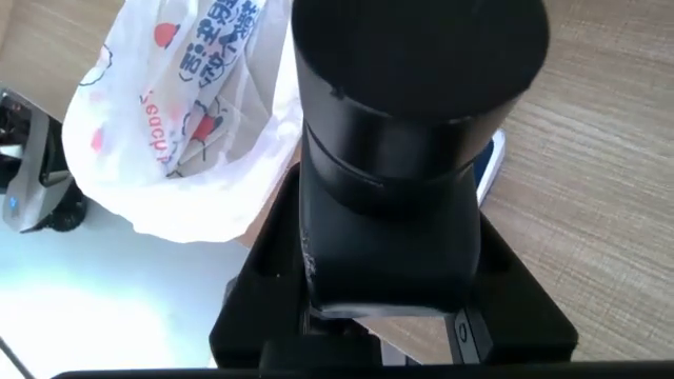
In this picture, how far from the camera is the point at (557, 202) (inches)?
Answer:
9.1in or so.
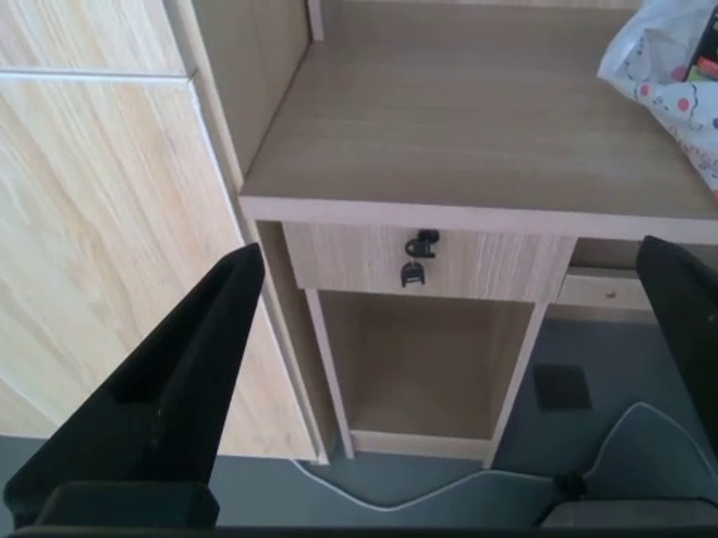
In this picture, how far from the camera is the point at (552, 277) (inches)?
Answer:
19.8in or so.
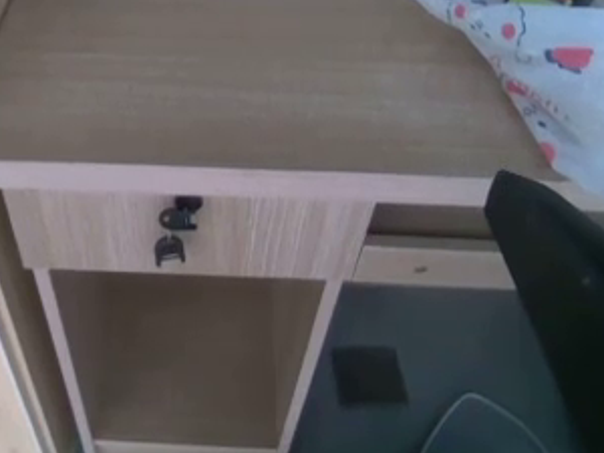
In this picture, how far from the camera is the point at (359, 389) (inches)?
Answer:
45.1in or so.
